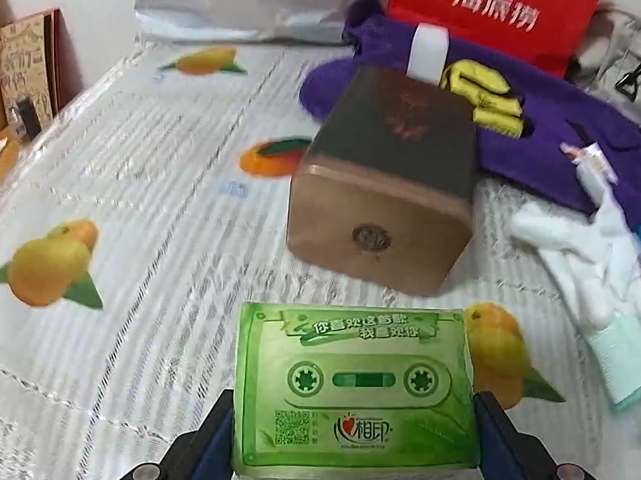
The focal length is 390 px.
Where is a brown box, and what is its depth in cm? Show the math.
Location: (383, 195)
Edge pixels: (305, 152), (472, 205)
Apparent size = √((472 − 305)² + (205 − 152)²) = 175 px
Physical size ≈ 7.4 cm
Depth = focal length × physical size ÷ apparent size = 390 × 7.4 ÷ 175 = 16.5 cm
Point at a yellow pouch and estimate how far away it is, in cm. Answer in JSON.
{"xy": [483, 104], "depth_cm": 28.7}
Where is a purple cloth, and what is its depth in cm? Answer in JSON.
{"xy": [571, 138], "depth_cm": 34.1}
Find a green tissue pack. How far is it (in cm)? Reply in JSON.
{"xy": [355, 395], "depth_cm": 10.1}
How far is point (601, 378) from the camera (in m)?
0.196
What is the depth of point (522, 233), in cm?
21.0
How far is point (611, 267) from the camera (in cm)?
21.7
